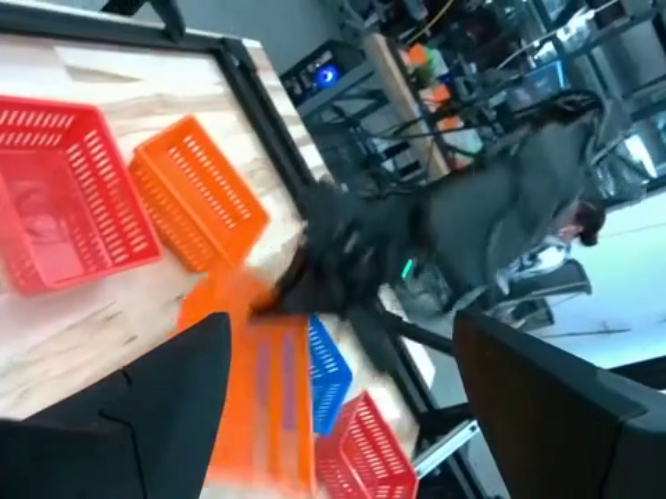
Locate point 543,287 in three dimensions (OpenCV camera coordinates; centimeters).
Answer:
(139.8, 25.6, 309.8)

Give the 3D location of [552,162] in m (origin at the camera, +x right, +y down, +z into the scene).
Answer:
(0.167, -0.066, 0.354)

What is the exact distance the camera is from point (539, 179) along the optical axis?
13.65 inches

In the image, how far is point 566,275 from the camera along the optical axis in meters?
3.181

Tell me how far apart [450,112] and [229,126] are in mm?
1932

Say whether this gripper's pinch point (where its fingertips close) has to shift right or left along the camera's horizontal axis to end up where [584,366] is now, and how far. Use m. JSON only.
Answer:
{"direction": "right", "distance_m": 0.039}

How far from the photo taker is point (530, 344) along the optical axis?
86mm

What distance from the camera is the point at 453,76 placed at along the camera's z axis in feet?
8.369

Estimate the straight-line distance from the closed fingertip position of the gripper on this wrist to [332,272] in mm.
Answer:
244

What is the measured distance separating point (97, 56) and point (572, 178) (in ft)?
1.654

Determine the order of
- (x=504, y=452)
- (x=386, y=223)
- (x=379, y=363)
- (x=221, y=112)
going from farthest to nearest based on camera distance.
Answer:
1. (x=379, y=363)
2. (x=221, y=112)
3. (x=386, y=223)
4. (x=504, y=452)

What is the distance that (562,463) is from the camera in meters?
0.070

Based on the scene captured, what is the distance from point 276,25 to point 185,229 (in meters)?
3.322

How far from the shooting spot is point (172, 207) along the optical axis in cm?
46.2

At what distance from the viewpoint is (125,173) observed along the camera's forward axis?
39.7 cm

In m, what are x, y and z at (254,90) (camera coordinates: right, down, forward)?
(-0.139, -0.280, 0.786)

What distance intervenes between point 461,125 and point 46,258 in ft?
7.707

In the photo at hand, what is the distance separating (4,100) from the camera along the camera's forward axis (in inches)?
12.60

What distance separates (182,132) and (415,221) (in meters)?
0.311

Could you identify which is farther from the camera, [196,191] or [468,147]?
[468,147]

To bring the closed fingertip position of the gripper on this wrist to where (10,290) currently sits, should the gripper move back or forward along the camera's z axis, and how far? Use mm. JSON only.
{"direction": "forward", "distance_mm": 216}

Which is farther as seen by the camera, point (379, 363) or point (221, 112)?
point (379, 363)

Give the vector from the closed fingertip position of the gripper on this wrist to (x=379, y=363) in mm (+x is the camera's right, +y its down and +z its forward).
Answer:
(78, 182, 691)

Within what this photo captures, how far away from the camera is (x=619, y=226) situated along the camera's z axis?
3.880 metres

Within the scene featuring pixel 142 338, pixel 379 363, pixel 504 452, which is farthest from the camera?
pixel 379 363

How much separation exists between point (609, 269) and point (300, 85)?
302.1 centimetres

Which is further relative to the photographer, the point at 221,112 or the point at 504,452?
the point at 221,112
